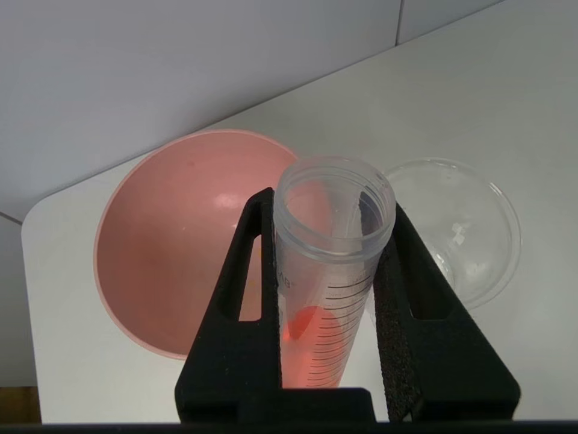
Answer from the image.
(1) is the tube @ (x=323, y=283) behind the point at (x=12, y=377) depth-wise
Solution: No.
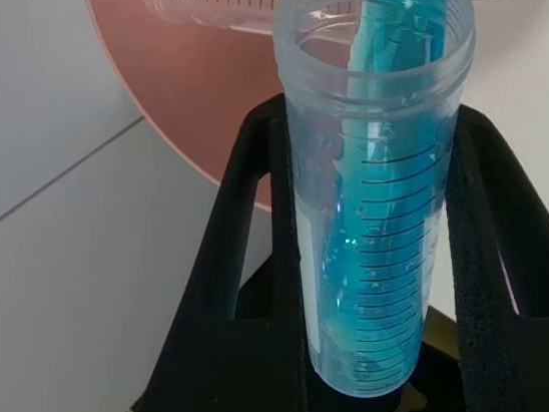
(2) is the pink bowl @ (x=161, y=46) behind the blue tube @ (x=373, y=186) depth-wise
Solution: Yes.
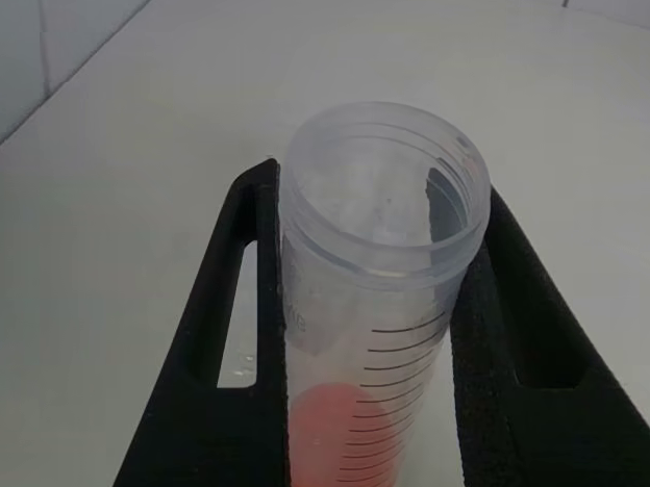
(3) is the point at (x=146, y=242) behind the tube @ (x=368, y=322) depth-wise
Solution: Yes.
